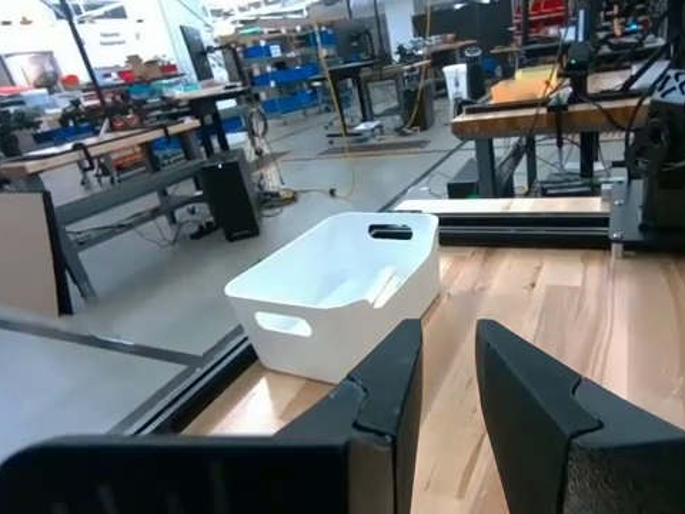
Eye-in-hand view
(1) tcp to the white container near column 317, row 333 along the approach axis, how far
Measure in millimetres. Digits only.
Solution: 224
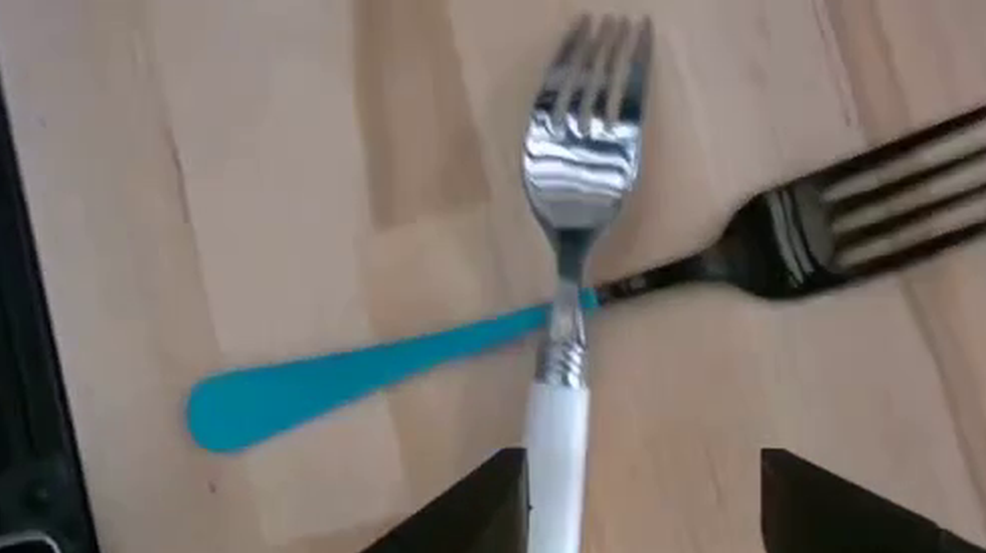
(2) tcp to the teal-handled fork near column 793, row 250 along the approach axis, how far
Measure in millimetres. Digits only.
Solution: 40
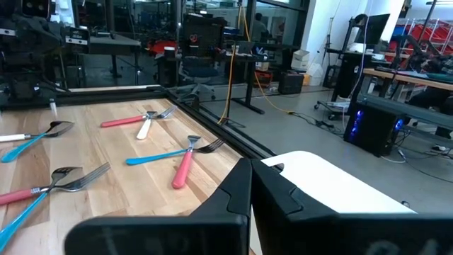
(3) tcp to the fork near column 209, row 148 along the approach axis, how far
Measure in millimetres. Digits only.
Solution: 340
